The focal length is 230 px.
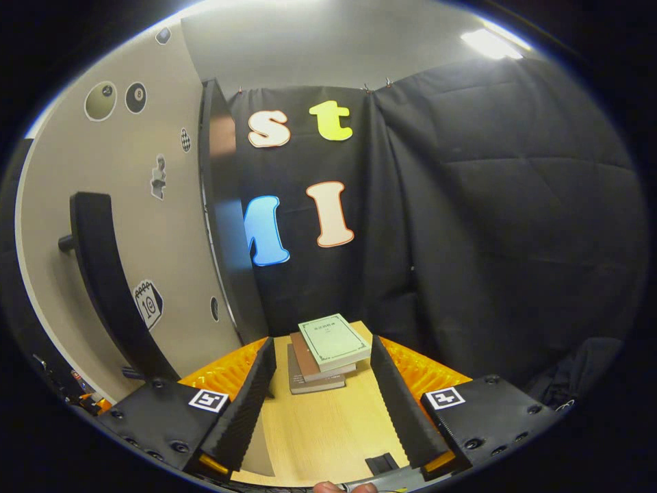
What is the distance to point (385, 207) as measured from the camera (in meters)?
0.912

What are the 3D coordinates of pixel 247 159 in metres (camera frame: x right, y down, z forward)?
(-0.304, -0.375, 0.734)

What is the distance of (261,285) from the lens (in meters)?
0.804

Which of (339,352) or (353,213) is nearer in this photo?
(339,352)

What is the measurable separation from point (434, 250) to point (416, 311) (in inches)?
13.40

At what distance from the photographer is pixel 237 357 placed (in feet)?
0.348

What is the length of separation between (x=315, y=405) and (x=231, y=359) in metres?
0.552

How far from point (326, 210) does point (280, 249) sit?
25.1 centimetres

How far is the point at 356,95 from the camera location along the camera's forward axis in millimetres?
847

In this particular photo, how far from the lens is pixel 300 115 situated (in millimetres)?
793

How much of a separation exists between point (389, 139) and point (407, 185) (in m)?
0.276

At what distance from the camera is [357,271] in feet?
3.108

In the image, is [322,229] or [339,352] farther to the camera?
[322,229]

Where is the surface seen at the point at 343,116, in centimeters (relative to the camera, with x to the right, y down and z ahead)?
(7.7, -68.7, 85.3)

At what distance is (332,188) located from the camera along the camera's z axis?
868mm

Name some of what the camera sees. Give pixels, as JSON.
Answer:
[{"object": "door", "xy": [141, 206]}]

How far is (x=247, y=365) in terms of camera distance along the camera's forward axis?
9.7cm
